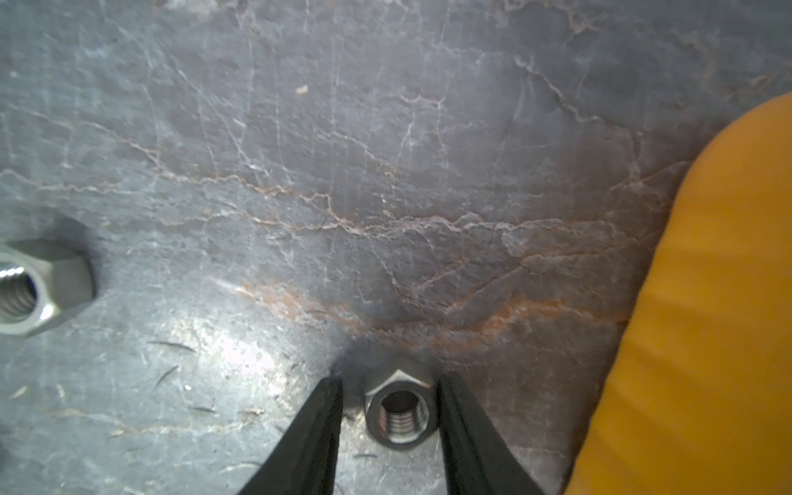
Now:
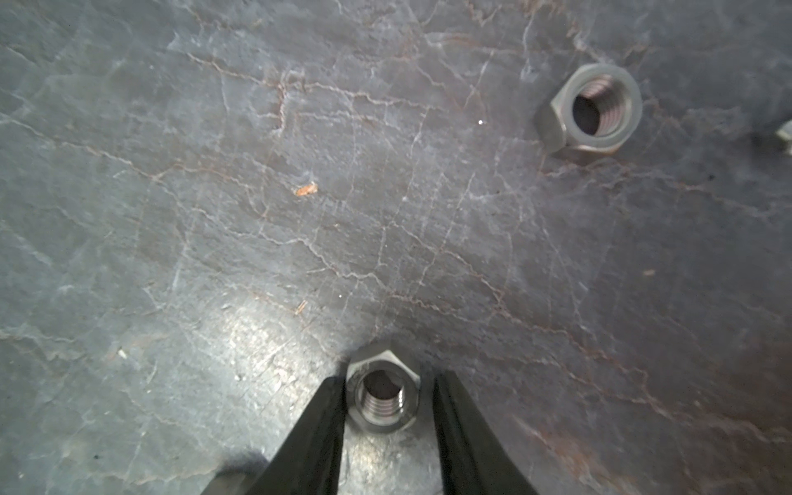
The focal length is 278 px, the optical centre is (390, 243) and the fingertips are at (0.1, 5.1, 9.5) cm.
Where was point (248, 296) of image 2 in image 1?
out of view
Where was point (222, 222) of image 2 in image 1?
out of view
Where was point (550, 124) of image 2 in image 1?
out of view
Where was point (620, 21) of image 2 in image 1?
out of view
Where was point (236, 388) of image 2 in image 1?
out of view
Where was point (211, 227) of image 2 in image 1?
out of view
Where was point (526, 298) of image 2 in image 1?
[185, 151]
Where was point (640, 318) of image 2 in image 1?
[306, 140]
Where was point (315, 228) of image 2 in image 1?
out of view
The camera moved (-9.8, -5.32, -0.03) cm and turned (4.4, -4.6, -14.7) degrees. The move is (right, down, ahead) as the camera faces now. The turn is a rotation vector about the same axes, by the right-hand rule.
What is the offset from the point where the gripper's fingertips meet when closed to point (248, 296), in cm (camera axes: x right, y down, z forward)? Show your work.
Same point in image 1: out of view, so can't triangulate
Estimated depth ≈ 10.1 cm
Right of the camera = (x - centre x) × depth / focal length = (248 - 390) × 10.1 / 278 = -5.2 cm
Down from the camera = (y - centre y) × depth / focal length = (296 - 243) × 10.1 / 278 = 1.9 cm
Offset = (right, down, depth) - fingertips = (-5.2, 1.9, 10.1) - (0.1, 5.1, 9.5) = (-5.3, -3.2, 0.6) cm
Is that point where the fingertips would close? no
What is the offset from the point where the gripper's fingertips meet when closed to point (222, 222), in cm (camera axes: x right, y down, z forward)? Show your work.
Same point in image 1: out of view, so can't triangulate
Estimated depth ≈ 10.1 cm
Right of the camera = (x - centre x) × depth / focal length = (222 - 390) × 10.1 / 278 = -6.1 cm
Down from the camera = (y - centre y) × depth / focal length = (222 - 243) × 10.1 / 278 = -0.8 cm
Offset = (right, down, depth) - fingertips = (-6.1, -0.8, 10.1) - (0.1, 5.1, 9.5) = (-6.2, -5.9, 0.6) cm
Is that point where the fingertips would close? no
